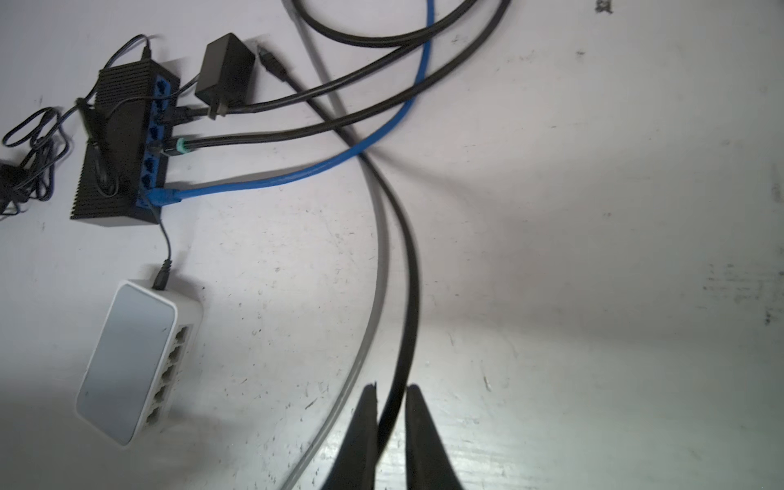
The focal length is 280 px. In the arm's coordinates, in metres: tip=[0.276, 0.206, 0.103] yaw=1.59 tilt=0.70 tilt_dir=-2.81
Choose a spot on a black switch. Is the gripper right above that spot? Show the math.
Black switch: pixel (115, 143)
Going straight down, the gripper lands at: (422, 350)
Gap right in the picture ≈ -0.267 m
Gap up in the picture ≈ 0.160 m
Picture right, in the arm's axes = (cos(yaw), sin(yaw)) = (cos(1.59), sin(1.59)) = (-0.019, 1.000)
Picture up, in the arm's axes = (-sin(yaw), cos(yaw)) = (-1.000, -0.019)
Move = gap right · picture right + gap up · picture up = -0.267 · (-0.019, 1.000) + 0.160 · (-1.000, -0.019) = (-0.155, -0.270) m
Goal = tip + move = (0.276, 0.206) + (-0.155, -0.270) = (0.121, -0.064) m
Distance to move = √((-0.155)² + (-0.270)²) = 0.311 m
Lined up (within 0.02 m)? 0.311 ≥ 0.02, so no
